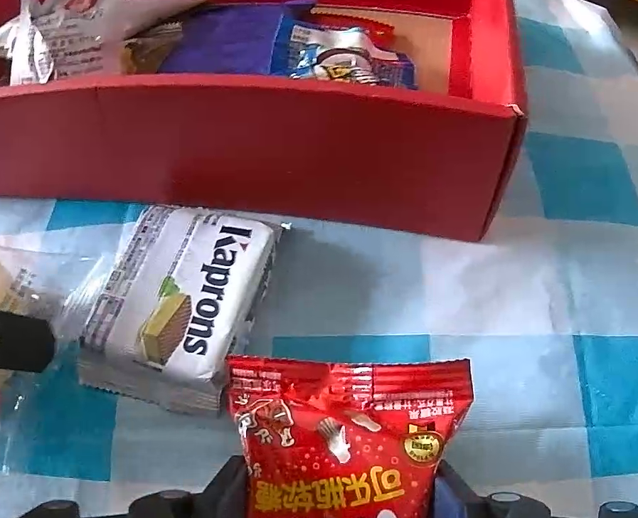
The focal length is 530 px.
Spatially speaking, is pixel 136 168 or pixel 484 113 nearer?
pixel 484 113

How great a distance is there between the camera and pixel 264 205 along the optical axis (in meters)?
0.212

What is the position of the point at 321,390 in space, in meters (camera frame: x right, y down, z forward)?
(0.001, 0.035, 0.138)

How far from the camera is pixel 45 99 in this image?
17.5cm

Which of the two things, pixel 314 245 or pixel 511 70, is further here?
pixel 314 245

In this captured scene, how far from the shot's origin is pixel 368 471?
12.3 centimetres

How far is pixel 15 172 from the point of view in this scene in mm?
217

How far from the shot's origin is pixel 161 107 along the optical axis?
0.568 feet

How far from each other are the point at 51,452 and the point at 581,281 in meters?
0.214

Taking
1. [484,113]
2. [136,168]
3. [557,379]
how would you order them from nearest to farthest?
[484,113]
[557,379]
[136,168]

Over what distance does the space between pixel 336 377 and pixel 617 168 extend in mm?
185

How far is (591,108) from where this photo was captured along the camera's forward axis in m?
0.253

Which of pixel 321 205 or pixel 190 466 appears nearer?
pixel 190 466

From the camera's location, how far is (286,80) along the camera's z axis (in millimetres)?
160

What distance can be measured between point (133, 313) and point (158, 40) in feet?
0.521

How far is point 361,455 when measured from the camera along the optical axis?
4.93 inches

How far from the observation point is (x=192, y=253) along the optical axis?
187 mm

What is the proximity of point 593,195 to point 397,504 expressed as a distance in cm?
17.3

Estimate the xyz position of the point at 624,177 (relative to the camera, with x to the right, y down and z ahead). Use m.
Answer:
(0.146, -0.045, 0.226)

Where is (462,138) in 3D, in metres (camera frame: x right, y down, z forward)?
(0.044, -0.039, 0.161)

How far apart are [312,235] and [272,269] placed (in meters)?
0.021

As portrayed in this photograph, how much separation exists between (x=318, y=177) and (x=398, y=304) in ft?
0.179

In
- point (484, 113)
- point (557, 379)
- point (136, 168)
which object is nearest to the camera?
point (484, 113)
